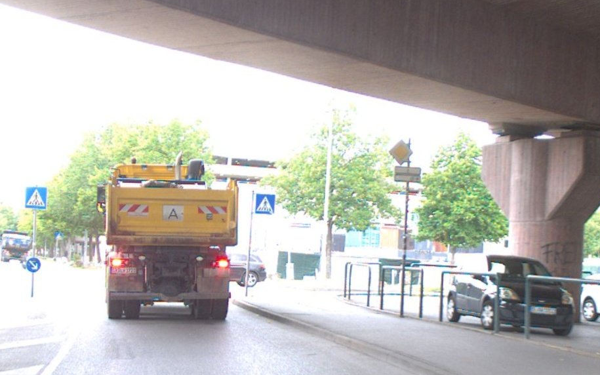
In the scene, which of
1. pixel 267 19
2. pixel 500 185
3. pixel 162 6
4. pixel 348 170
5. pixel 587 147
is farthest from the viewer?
pixel 348 170

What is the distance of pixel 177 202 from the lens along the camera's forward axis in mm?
20491

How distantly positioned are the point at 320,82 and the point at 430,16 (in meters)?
3.59

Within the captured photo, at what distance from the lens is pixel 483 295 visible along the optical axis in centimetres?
2072

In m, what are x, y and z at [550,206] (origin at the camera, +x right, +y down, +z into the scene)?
(6.48, 0.47, 27.33)

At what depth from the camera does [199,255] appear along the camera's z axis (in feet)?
69.5

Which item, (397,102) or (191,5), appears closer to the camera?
(191,5)

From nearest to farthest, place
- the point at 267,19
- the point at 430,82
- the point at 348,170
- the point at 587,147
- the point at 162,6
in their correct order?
1. the point at 162,6
2. the point at 267,19
3. the point at 430,82
4. the point at 587,147
5. the point at 348,170

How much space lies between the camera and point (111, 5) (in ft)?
63.9

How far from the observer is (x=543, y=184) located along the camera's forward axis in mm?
27473

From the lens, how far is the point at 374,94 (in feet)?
87.3

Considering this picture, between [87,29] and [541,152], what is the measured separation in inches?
482

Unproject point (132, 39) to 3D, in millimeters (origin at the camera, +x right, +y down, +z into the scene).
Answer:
(-3544, -2967, 22585)

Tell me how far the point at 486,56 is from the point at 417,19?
2.26m

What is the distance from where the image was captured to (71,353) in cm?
1467

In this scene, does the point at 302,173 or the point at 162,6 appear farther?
the point at 302,173

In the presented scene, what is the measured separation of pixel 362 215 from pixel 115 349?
48397 mm

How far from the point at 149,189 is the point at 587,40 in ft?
37.4

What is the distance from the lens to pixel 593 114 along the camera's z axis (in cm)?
2661

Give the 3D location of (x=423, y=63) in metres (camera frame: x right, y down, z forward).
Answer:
(2.71, -2.58, 23.26)

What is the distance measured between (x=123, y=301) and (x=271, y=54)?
5.82 meters

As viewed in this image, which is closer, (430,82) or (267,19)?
(267,19)

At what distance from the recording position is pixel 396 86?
24.8m
